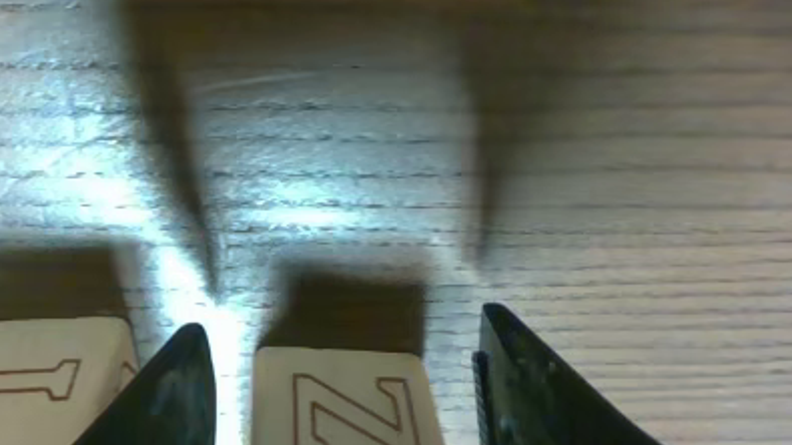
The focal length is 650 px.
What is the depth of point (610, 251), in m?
0.106
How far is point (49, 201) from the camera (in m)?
0.095
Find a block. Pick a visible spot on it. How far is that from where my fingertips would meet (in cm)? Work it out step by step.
Where the fingertips would meet: at (324, 370), depth ≈ 9.5 cm
Block: at (347, 437), depth ≈ 9.6 cm
Forward = object depth − fingertip depth = 9.6 − 9.5 = 0.1 cm
Right of the fingertips ≈ 0.3 cm
Down from the fingertips ≈ 1.0 cm
Straight-line distance = √(forward² + right² + down²) = √(0.1² + 0.3² + 1.0²) = 1.0 cm
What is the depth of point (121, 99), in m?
0.088
